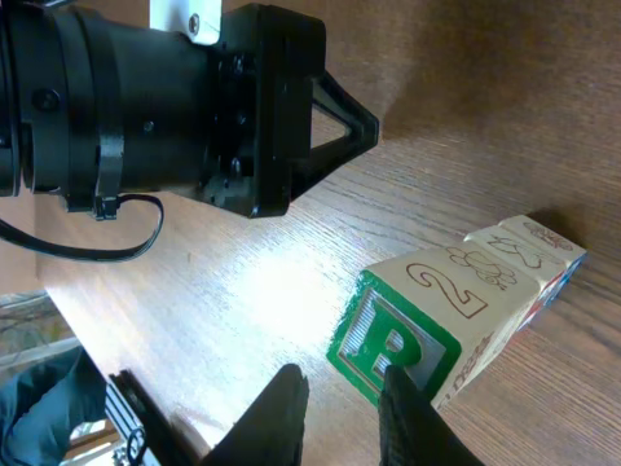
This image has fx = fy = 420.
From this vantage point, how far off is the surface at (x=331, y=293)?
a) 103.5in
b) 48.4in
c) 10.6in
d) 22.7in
c
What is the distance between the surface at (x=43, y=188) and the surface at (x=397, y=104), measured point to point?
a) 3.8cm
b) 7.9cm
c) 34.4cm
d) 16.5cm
d
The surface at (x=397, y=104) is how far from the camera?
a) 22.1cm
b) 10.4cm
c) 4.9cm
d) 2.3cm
a
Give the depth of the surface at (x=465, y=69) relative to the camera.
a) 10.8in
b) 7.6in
b
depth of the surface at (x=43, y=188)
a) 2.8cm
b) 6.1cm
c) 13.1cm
c
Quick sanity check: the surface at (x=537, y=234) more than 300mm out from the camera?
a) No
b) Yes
a
